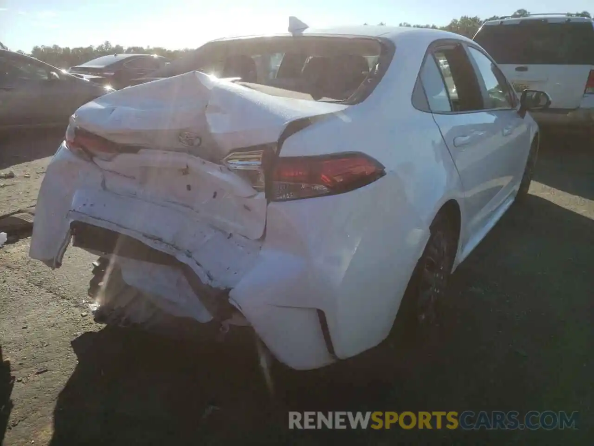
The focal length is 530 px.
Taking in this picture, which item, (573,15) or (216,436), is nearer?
(216,436)

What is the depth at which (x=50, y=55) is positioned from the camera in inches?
1558

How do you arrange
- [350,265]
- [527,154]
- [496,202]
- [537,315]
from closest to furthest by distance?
[350,265], [537,315], [496,202], [527,154]

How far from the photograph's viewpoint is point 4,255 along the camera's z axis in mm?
4109

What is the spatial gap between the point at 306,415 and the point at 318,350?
1.51 ft

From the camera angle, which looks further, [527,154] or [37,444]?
[527,154]

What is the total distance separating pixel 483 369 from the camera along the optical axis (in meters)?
2.76

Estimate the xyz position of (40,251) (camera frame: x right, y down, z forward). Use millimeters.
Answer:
(-1299, 144, 2664)

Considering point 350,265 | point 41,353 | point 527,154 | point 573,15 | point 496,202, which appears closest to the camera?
point 350,265

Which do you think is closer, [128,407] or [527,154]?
[128,407]

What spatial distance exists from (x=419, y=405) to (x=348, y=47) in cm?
192

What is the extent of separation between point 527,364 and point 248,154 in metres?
1.90

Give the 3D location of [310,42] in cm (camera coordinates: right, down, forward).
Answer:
(8, -105, 307)

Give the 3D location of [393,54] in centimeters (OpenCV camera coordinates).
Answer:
(49, -86, 268)

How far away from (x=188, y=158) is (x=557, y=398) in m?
2.06

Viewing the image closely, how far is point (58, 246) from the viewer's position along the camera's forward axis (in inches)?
102

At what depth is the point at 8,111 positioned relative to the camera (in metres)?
8.69

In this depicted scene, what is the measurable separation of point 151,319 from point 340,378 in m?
0.99

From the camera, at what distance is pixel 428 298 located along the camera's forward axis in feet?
9.33

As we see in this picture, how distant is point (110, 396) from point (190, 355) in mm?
487

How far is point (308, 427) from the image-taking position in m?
2.36

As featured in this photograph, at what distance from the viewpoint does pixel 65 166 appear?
2.65 m

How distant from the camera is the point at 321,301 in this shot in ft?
6.66
